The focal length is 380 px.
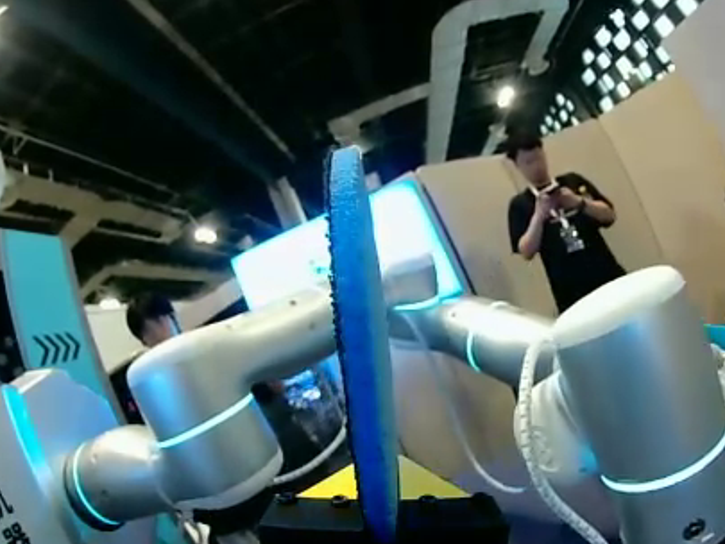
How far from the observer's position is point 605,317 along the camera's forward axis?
16.4cm

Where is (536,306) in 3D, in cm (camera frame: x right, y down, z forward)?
(96.6, 17.7, 193.9)

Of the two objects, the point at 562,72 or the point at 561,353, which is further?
the point at 562,72

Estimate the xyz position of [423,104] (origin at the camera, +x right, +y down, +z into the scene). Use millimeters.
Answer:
(834, -2439, 5025)

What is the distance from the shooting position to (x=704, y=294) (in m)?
1.736

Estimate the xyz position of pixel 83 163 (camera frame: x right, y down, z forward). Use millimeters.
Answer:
(-3179, -1348, 3316)

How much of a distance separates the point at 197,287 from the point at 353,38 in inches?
179.50

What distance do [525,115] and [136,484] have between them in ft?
20.763

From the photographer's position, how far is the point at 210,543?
80.44 inches

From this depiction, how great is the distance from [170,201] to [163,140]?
1.128 m

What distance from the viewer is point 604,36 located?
11.257ft

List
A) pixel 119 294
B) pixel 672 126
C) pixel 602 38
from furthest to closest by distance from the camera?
pixel 119 294 → pixel 602 38 → pixel 672 126

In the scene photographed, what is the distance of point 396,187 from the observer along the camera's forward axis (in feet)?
6.412

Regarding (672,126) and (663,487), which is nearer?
(663,487)

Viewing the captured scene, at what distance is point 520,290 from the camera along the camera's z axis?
194.9cm

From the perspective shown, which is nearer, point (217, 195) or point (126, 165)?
point (126, 165)

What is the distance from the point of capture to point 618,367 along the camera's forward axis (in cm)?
15.6

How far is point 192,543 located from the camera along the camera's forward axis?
1.928m

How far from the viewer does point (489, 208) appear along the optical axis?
2031 millimetres

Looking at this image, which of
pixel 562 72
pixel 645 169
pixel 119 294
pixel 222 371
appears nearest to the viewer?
pixel 222 371

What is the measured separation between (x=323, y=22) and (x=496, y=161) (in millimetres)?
2610

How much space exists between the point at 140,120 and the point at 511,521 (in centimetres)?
446.3

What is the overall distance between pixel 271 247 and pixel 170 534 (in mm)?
2014
